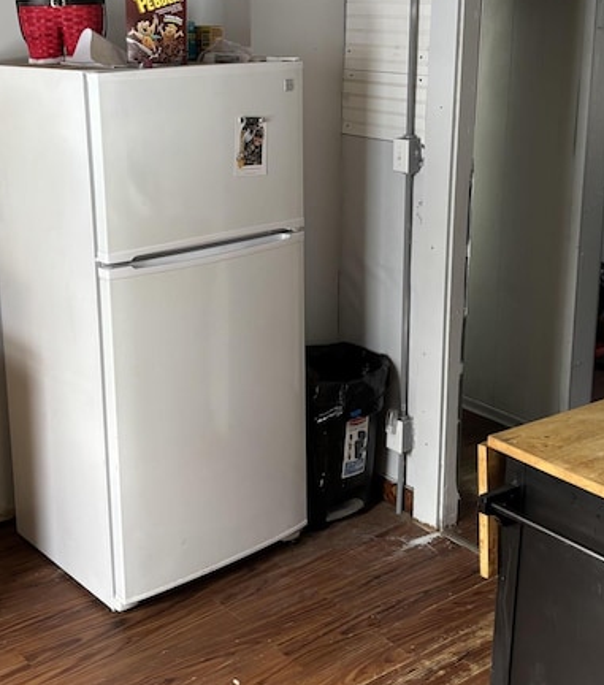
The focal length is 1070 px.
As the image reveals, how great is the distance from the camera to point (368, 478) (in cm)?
368

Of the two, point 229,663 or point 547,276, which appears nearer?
point 229,663

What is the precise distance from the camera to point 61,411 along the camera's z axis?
3.05 meters

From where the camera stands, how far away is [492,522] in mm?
2235

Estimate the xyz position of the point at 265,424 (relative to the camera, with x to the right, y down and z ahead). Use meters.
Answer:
(-0.11, 0.25, 3.22)

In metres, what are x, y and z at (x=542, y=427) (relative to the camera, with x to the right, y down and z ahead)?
(0.49, 0.17, 2.21)

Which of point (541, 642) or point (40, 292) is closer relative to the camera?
point (541, 642)

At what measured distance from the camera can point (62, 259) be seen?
9.42ft

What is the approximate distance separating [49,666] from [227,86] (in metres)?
1.61

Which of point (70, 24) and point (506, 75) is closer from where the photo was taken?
point (70, 24)

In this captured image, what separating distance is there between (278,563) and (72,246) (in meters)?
1.22

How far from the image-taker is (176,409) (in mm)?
2969

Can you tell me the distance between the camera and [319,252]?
3.70 m

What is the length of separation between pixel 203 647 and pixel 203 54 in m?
1.64

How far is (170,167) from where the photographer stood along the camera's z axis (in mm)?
2786

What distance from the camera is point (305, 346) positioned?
3592 millimetres

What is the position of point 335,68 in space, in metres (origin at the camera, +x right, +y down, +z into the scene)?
(0.11, -0.91, 3.56)

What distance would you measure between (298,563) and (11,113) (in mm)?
1602

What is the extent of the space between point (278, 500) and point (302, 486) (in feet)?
0.38

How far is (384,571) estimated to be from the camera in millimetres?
3324

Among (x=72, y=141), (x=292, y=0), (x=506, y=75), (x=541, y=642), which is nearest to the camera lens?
(x=541, y=642)

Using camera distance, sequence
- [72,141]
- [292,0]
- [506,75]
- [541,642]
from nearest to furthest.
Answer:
[541,642] → [72,141] → [292,0] → [506,75]

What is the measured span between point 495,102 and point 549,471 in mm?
2579
